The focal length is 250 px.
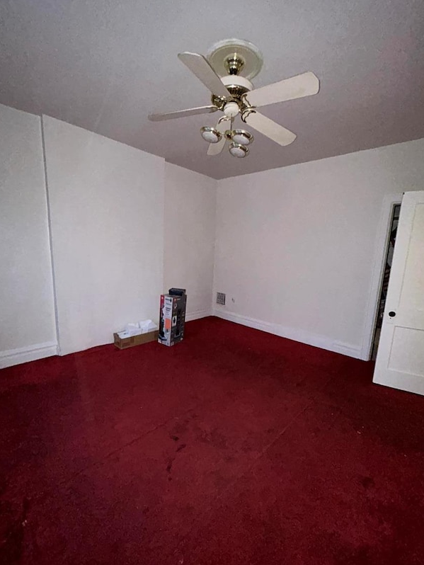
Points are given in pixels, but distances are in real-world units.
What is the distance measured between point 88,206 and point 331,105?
272 centimetres

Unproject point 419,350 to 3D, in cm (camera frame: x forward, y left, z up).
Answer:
(253, -208, -68)

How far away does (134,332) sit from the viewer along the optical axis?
3.56 meters

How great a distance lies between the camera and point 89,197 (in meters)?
3.09

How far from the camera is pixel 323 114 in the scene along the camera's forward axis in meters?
2.37

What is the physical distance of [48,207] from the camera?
2844 millimetres

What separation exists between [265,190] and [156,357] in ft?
10.1

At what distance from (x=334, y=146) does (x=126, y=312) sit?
3.44m

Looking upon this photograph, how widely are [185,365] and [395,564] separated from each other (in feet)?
7.30

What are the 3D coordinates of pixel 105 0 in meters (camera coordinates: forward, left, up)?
(1.36, 0.55, 1.46)

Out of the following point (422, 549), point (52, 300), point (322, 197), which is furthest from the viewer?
point (322, 197)

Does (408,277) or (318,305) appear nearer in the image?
(408,277)

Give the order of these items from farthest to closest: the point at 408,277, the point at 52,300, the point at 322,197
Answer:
the point at 322,197 → the point at 52,300 → the point at 408,277

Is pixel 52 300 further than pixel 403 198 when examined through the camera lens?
Yes

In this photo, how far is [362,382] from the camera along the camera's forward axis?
278 centimetres

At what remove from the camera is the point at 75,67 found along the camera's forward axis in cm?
189

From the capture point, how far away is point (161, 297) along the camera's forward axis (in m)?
3.70

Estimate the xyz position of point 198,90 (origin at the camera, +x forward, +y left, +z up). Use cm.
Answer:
(207, 11, 151)

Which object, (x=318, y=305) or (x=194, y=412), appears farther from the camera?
(x=318, y=305)

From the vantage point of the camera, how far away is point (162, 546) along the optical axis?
119 cm

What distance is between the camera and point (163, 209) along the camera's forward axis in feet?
12.8

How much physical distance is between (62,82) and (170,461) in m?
2.98

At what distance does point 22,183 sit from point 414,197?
3.96m
